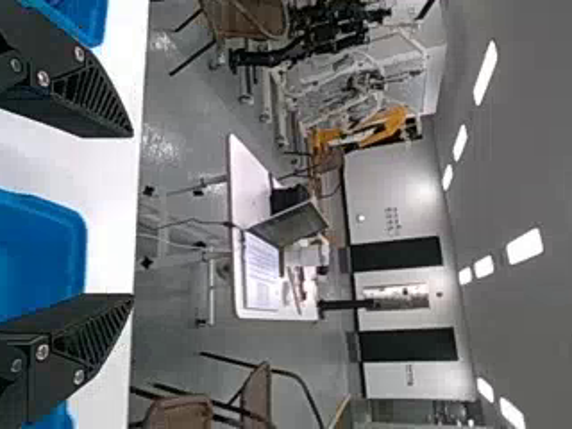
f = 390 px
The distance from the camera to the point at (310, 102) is 5.42 metres.
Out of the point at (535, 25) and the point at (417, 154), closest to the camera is the point at (535, 25).
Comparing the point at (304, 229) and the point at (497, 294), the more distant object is the point at (497, 294).
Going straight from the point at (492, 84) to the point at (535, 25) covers 1.22 metres.
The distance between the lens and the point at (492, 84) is 5.09 metres.
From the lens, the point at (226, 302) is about 2.71 metres away.
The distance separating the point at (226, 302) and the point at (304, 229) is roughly 1.48 metres.
